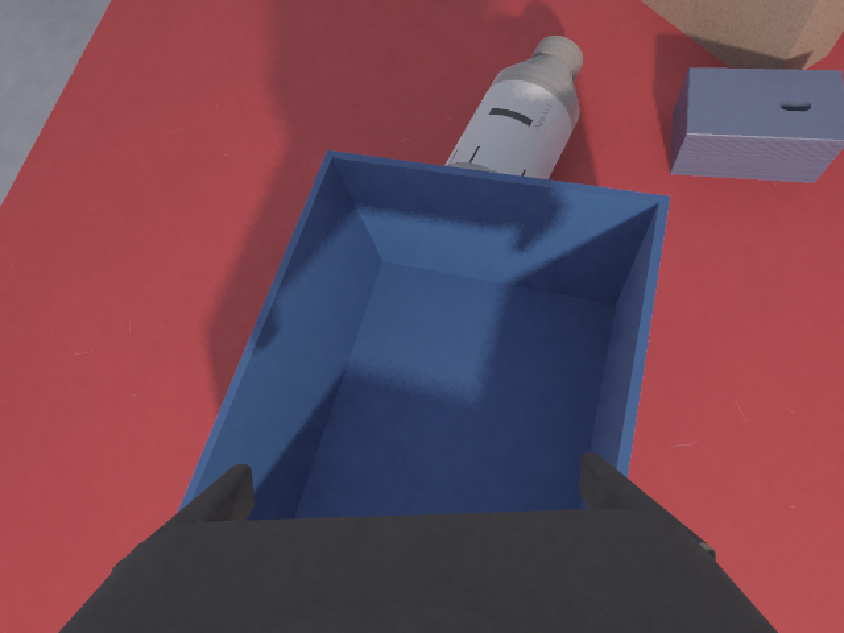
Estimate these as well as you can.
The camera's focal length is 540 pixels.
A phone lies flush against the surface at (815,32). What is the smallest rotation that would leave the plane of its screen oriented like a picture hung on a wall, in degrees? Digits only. 0
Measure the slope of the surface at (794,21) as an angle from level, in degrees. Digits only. 90
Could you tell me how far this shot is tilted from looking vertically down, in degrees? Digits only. 24
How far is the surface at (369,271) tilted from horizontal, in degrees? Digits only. 90
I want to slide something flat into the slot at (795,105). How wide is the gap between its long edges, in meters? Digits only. 0.007
